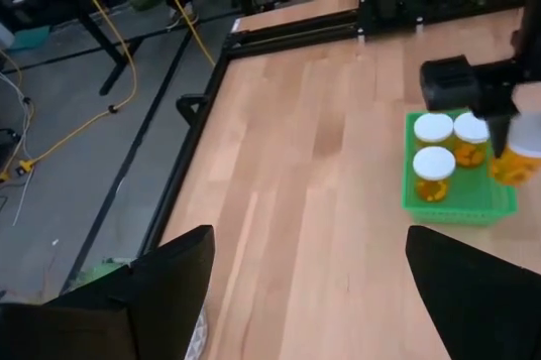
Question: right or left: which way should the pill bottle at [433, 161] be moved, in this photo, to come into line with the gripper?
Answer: left

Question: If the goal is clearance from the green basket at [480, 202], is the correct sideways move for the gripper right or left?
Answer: left

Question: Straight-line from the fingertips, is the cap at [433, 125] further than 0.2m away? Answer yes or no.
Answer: yes

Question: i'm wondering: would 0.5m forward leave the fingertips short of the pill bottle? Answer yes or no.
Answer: no

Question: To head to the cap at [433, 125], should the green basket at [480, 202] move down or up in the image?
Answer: up

